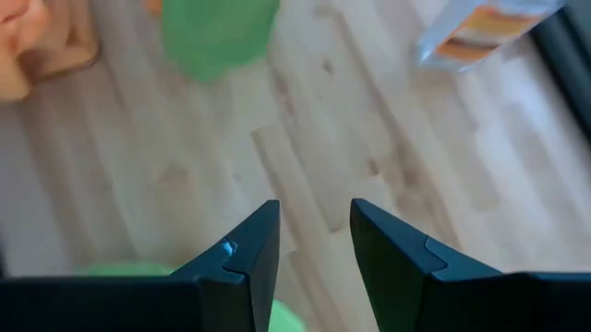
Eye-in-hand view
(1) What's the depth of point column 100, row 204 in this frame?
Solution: 0.359 m.
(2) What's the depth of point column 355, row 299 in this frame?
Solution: 0.357 m.
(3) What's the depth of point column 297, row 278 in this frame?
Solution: 0.357 m.
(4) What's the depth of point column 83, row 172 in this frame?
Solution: 0.363 m.
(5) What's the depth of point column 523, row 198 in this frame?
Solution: 0.382 m.
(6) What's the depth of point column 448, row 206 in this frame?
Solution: 0.377 m.
